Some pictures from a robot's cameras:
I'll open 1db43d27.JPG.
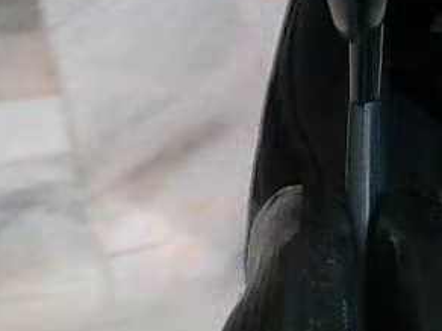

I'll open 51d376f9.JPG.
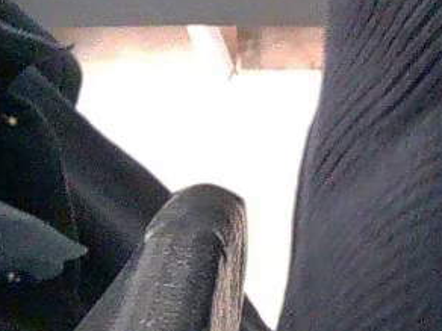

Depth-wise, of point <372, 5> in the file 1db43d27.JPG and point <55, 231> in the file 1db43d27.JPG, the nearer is point <372, 5> in the file 1db43d27.JPG.
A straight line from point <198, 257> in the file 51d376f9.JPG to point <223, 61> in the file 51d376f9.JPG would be 99.4 cm long.
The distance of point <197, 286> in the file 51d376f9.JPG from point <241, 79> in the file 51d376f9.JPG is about 104.1 cm.
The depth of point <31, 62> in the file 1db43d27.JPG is 103.6 cm.
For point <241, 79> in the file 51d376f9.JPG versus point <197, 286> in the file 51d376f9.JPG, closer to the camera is point <197, 286> in the file 51d376f9.JPG.
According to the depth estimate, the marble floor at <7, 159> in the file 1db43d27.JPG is 96.5 cm from the camera.
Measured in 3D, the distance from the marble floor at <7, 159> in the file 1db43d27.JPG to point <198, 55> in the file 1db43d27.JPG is 33.4 cm.
